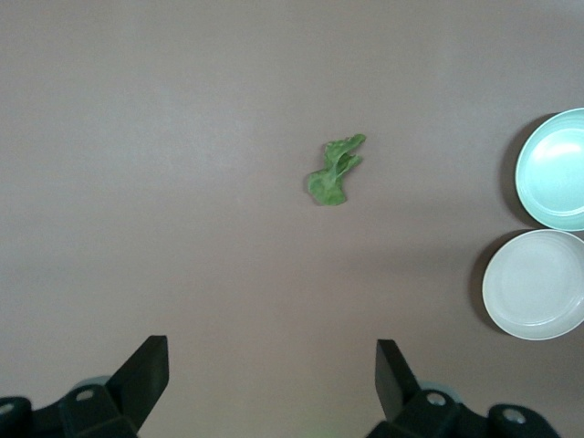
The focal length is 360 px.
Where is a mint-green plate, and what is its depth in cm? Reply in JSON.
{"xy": [550, 163], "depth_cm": 58.6}
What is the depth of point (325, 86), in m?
0.58
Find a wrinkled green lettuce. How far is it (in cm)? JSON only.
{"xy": [325, 182], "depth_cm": 58.1}
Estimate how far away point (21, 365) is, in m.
0.68
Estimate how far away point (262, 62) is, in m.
0.58
